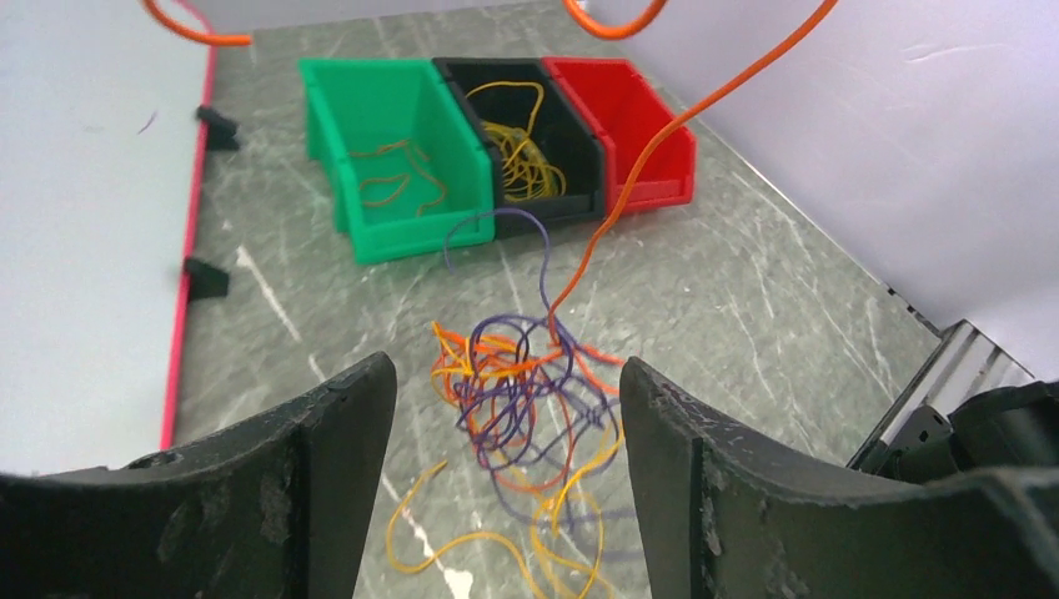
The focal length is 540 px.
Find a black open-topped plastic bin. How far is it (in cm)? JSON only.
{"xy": [501, 105], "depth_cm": 56.6}
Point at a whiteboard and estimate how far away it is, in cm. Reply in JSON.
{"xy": [104, 80], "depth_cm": 37.5}
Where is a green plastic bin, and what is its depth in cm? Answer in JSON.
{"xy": [380, 102], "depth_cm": 50.6}
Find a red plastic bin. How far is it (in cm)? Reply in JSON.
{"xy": [608, 90], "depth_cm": 62.4}
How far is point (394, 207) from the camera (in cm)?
48.7
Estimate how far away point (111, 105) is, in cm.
37.1
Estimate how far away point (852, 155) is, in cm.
67.0
